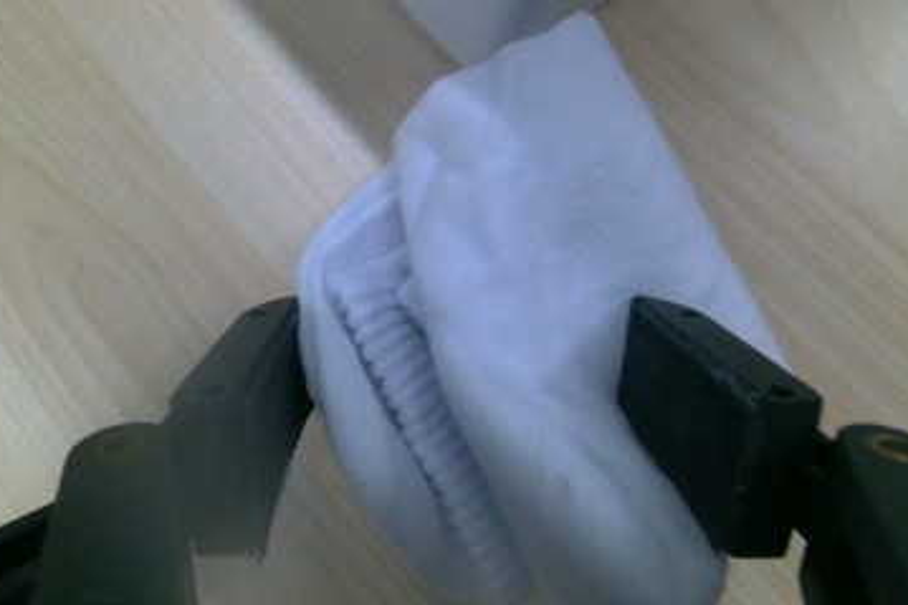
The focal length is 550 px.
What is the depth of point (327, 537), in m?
0.12
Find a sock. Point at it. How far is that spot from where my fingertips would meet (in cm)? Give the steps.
Where the fingertips would meet: at (459, 335), depth ≈ 11.2 cm
Sock: at (512, 317), depth ≈ 9.2 cm
Forward = object depth - fingertip depth = 9.2 - 11.2 = -2.0 cm
Right of the fingertips ≈ 0.7 cm
Down from the fingertips ≈ -0.4 cm
Distance = √(forward² + right² + down²) = √((-2.0)² + 0.7² + (-0.4)²) = 2.2 cm
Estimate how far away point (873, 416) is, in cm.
12.8
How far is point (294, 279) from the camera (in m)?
0.13
